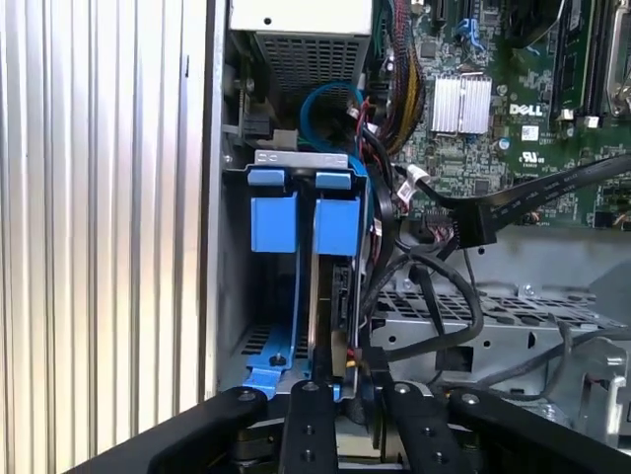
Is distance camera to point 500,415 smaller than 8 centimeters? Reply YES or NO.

NO

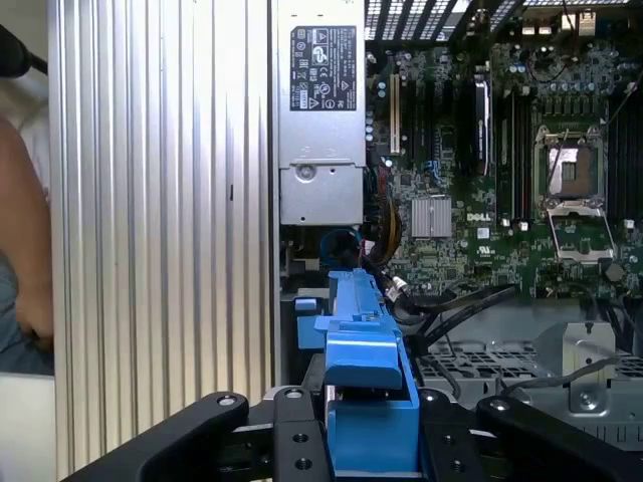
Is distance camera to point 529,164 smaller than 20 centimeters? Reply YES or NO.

NO

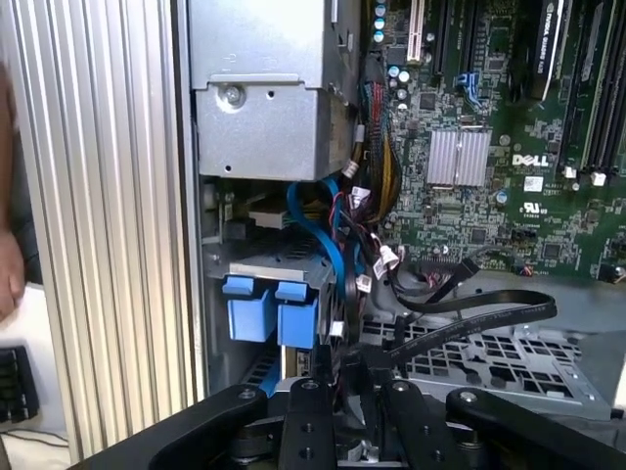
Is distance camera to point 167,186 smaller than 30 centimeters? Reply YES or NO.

NO

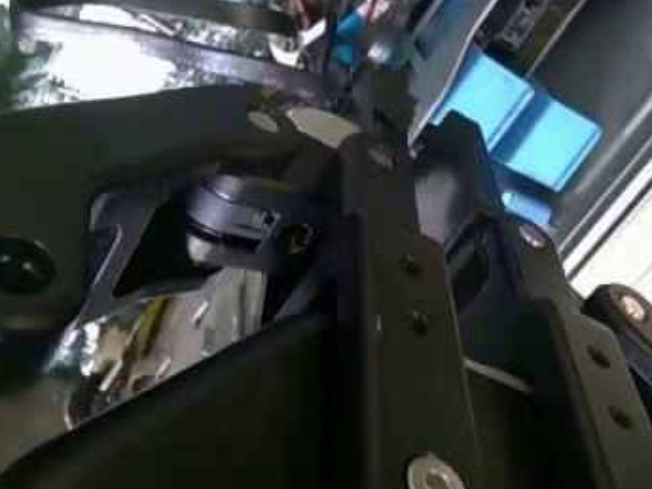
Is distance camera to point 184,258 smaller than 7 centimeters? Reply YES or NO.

NO

